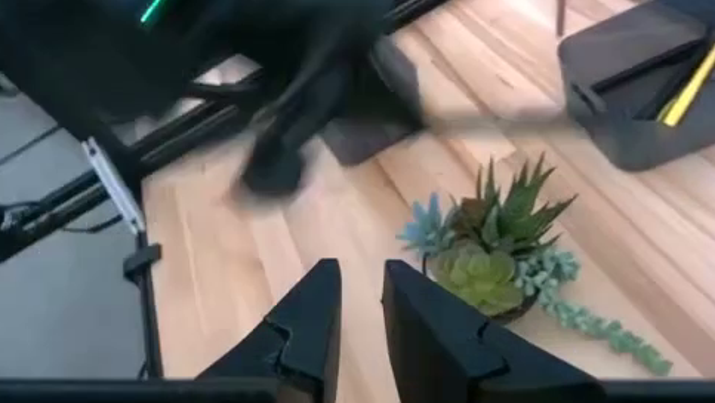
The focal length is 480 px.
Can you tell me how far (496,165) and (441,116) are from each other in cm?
10.7

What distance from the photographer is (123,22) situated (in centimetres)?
15.4

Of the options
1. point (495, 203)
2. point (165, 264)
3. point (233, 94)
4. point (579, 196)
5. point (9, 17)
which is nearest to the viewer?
point (9, 17)

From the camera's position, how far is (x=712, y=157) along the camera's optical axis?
476mm

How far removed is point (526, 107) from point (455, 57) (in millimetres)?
140

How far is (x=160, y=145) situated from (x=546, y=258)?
60.0cm

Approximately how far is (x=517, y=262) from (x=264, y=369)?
369 mm

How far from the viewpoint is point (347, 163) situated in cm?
61.4

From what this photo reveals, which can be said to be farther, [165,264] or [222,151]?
[222,151]

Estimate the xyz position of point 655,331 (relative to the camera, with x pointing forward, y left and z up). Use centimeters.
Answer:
(40.7, -23.9, -10.4)

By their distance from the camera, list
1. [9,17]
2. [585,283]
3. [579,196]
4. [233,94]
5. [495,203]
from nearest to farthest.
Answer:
1. [9,17]
2. [495,203]
3. [585,283]
4. [579,196]
5. [233,94]

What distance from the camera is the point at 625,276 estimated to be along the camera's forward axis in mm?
438

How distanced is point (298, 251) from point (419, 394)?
0.49 meters

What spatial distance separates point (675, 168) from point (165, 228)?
0.61m

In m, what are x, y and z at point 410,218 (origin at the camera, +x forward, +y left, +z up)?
(0.542, -0.058, -0.019)

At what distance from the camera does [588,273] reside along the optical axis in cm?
44.9

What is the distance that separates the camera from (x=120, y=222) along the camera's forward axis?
72.1 cm

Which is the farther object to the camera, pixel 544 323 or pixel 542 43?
pixel 542 43

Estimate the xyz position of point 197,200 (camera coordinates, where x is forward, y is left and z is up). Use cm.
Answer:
(67.4, 23.0, 0.1)

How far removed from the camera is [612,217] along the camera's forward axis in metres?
0.47

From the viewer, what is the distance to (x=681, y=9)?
1.877 ft

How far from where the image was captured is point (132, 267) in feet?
2.06
